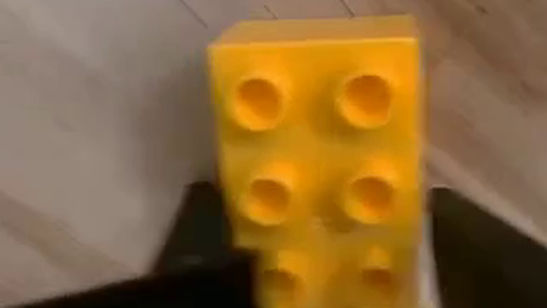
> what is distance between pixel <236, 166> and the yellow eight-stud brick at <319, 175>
Somewhere around 1.3cm.
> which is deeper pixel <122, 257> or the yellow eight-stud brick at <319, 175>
That would be pixel <122, 257>.
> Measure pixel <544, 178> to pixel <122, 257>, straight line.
Estimated: 9.0cm.
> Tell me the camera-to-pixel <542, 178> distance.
10.9cm.
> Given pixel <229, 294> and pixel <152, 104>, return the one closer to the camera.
Pixel <229, 294> sits closer.
